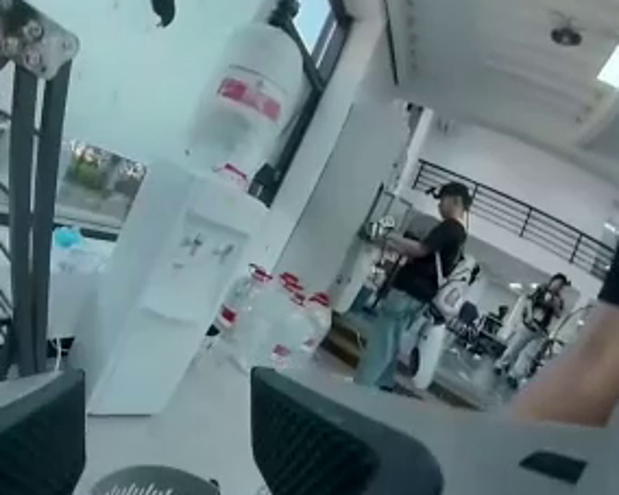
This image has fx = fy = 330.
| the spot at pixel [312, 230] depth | 2.5 m |
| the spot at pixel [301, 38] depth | 2.1 m |
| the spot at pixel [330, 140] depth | 2.5 m |
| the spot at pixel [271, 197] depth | 2.6 m |
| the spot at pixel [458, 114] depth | 3.6 m |
